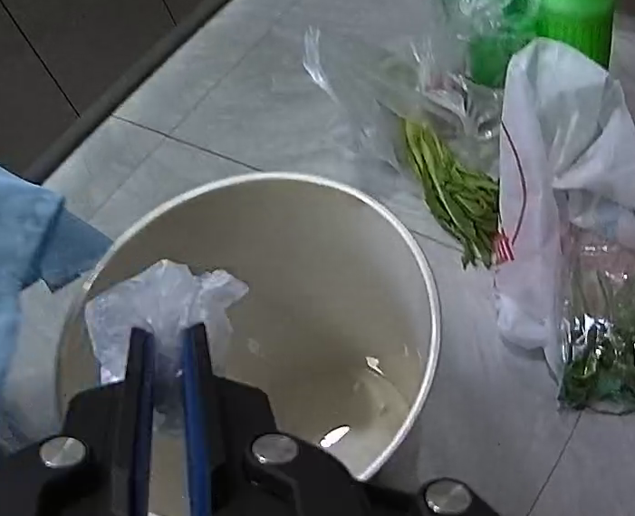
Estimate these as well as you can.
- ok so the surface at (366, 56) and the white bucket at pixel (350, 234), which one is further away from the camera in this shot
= surface at (366, 56)
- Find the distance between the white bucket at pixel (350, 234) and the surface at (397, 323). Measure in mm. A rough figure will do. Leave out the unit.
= 67
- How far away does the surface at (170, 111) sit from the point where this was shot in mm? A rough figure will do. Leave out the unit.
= 1153
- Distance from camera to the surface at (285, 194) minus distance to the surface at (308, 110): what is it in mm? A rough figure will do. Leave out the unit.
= -739
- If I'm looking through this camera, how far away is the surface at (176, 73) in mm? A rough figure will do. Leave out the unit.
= 1233
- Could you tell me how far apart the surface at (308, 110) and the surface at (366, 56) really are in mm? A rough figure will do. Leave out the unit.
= 248
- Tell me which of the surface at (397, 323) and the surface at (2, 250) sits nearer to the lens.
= surface at (2, 250)
